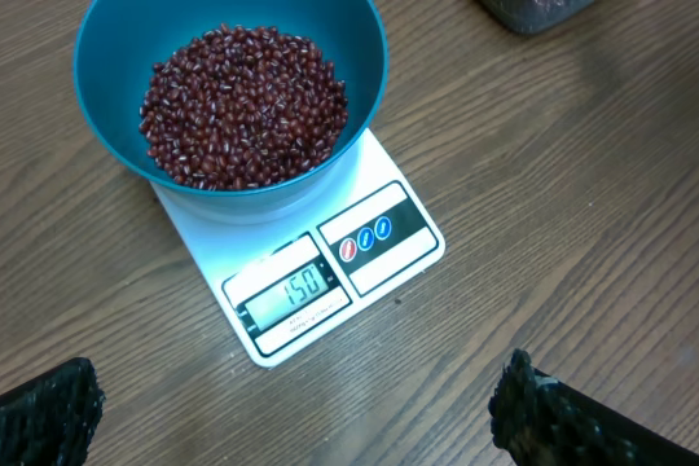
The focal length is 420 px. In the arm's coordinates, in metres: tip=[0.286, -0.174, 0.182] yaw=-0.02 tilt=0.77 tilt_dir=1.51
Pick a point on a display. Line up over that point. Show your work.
Display: at (289, 291)
Spot straight below the gripper: (293, 374)
Gap right in the picture ≈ -0.004 m
Gap up in the picture ≈ 0.052 m
Picture right, in the arm's axes = (cos(yaw), sin(yaw)) = (cos(-0.02), sin(-0.02)) = (1.000, -0.020)
Picture up, in the arm's axes = (-sin(yaw), cos(yaw)) = (0.020, 1.000)
Move = gap right × picture right + gap up × picture up = -0.004 × (1.000, -0.020) + 0.052 × (0.020, 1.000) = (-0.003, 0.052) m
New position = tip + move = (0.286, -0.174) + (-0.003, 0.052) = (0.283, -0.122) m
Distance to move = √((-0.003)² + 0.052²) = 0.052 m
Lined up before moving (within 0.02 m)? 0.052 ≥ 0.02, so no
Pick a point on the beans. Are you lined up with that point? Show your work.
Beans: at (242, 104)
Spot straight below the gripper: (293, 374)
Gap right in the picture ≈ -0.036 m
Gap up in the picture ≈ 0.165 m
Picture right, in the arm's axes = (cos(yaw), sin(yaw)) = (cos(-0.02), sin(-0.02)) = (1.000, -0.020)
Picture up, in the arm's axes = (-sin(yaw), cos(yaw)) = (0.020, 1.000)
Move = gap right × picture right + gap up × picture up = -0.036 × (1.000, -0.020) + 0.165 × (0.020, 1.000) = (-0.033, 0.166) m
New position = tip + move = (0.286, -0.174) + (-0.033, 0.166) = (0.253, -0.008) m
Distance to move = √((-0.033)² + 0.166²) = 0.169 m
Lined up (within 0.02 m)? 0.169 ≥ 0.02, so no
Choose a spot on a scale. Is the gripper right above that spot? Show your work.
Scale: at (408, 260)
Spot straight below the gripper: (293, 374)
Gap right in the picture ≈ 0.077 m
Gap up in the picture ≈ 0.074 m
Picture right, in the arm's axes = (cos(yaw), sin(yaw)) = (cos(-0.02), sin(-0.02)) = (1.000, -0.020)
Picture up, in the arm's axes = (-sin(yaw), cos(yaw)) = (0.020, 1.000)
Move = gap right × picture right + gap up × picture up = 0.077 × (1.000, -0.020) + 0.074 × (0.020, 1.000) = (0.078, 0.072) m
New position = tip + move = (0.286, -0.174) + (0.078, 0.072) = (0.364, -0.102) m
Distance to move = √(0.078² + 0.072²) = 0.106 m
Lined up (within 0.02 m)? 0.106 ≥ 0.02, so no
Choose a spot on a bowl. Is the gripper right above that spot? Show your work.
Bowl: at (104, 70)
Spot straight below the gripper: (293, 374)
Gap right in the picture ≈ -0.112 m
Gap up in the picture ≈ 0.165 m
Picture right, in the arm's axes = (cos(yaw), sin(yaw)) = (cos(-0.02), sin(-0.02)) = (1.000, -0.020)
Picture up, in the arm's axes = (-sin(yaw), cos(yaw)) = (0.020, 1.000)
Move = gap right × picture right + gap up × picture up = -0.112 × (1.000, -0.020) + 0.165 × (0.020, 1.000) = (-0.109, 0.167) m
New position = tip + move = (0.286, -0.174) + (-0.109, 0.167) = (0.177, -0.007) m
Distance to move = √((-0.109)² + 0.167²) = 0.199 m
Lined up (within 0.02 m)? 0.199 ≥ 0.02, so no
